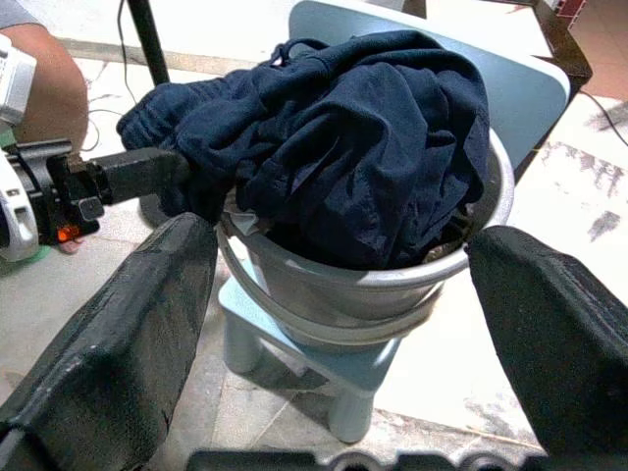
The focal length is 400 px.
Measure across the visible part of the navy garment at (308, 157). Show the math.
True span ≈ 26.1 cm
Opposite edges: (193, 168), (487, 140)
Span in pixels = √((487 - 193)² + (168 - 140)²) = 295 px
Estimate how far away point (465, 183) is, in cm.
36.1
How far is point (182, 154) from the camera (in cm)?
32.2
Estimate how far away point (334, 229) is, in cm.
31.5
